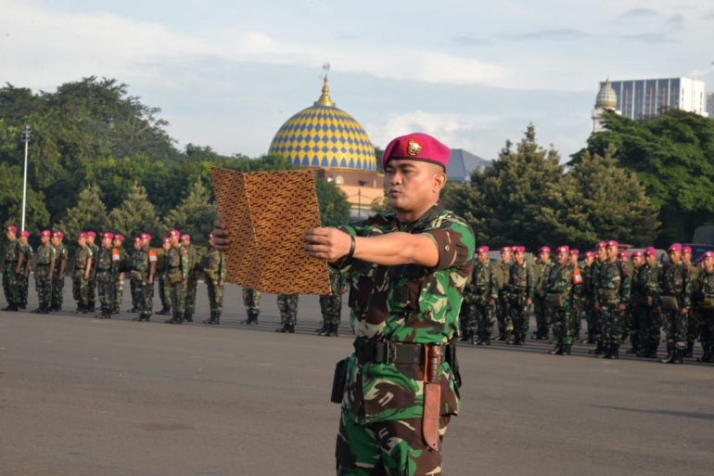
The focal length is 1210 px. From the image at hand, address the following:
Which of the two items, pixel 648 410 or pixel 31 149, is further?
pixel 31 149

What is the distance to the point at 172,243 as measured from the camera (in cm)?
2433

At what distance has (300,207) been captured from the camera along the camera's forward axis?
4.50 meters

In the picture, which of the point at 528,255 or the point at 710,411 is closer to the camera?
the point at 710,411

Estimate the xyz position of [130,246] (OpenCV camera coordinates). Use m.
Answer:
(-12.65, 0.47, 67.75)

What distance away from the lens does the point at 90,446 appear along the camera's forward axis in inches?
335

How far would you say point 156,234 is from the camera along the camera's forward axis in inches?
2645

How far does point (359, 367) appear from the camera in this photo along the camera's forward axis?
15.6 ft

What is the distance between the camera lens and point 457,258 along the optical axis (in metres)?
4.59

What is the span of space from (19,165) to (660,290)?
6385cm

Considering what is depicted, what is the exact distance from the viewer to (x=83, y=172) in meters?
78.7

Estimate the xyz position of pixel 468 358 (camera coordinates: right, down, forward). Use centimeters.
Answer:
(159, 171, 1725)

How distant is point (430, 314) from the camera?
4652 mm

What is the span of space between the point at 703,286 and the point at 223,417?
1060 centimetres

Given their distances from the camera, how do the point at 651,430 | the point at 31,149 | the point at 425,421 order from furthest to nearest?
the point at 31,149
the point at 651,430
the point at 425,421

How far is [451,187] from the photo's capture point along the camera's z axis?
5569 centimetres

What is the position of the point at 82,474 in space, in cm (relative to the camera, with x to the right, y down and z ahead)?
(-171, 148, 757)

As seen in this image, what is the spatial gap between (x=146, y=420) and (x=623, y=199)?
128 ft

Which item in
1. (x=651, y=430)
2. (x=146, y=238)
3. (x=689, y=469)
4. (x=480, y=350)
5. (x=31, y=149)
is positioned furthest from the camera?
(x=31, y=149)

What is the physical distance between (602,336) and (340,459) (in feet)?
47.8

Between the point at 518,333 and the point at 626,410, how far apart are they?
947 cm

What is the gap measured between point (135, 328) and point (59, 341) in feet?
13.0

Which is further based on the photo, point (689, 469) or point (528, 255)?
point (528, 255)
